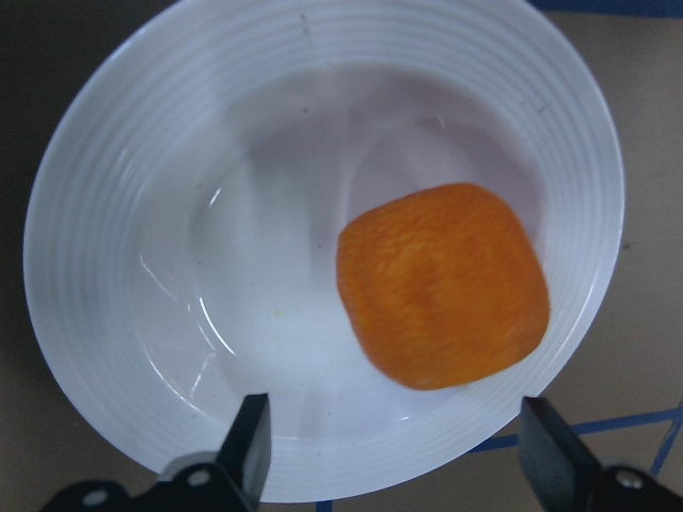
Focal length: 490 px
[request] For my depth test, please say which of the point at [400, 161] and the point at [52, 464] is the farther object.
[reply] the point at [52, 464]
